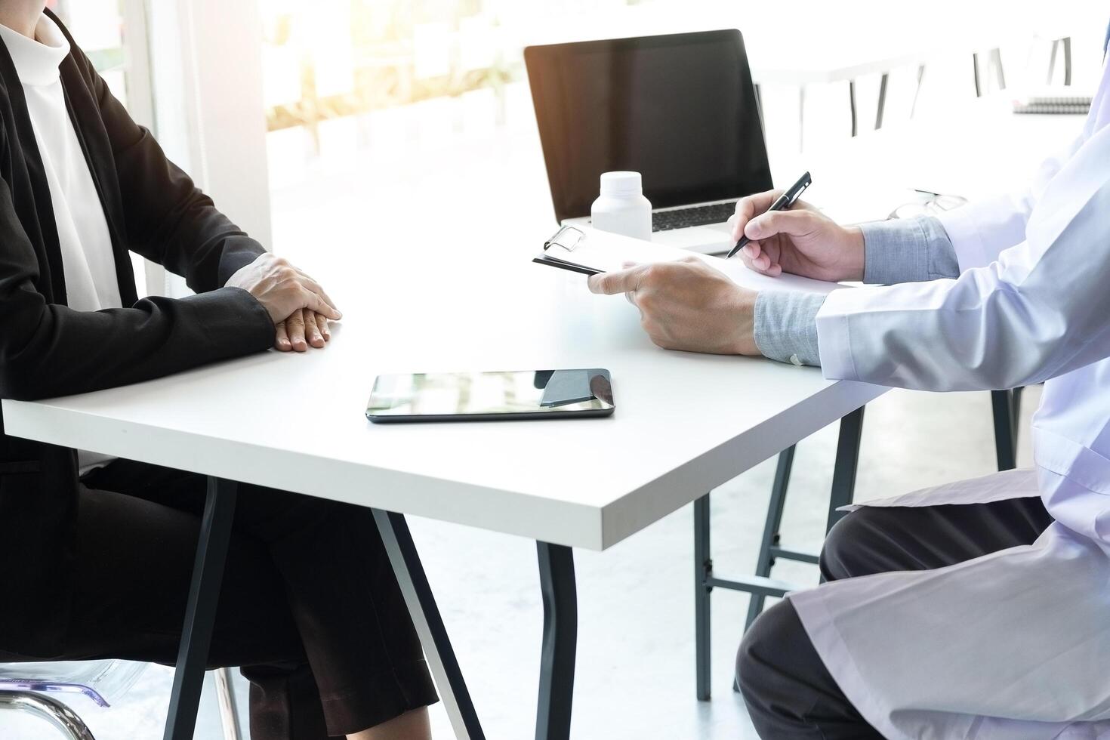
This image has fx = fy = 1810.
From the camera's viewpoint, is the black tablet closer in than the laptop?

Yep.

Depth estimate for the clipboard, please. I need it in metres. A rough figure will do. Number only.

1.6

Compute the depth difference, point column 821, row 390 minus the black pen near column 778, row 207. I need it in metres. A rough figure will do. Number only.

-0.3

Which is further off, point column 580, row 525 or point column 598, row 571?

point column 598, row 571

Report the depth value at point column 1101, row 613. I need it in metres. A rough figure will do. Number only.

1.3

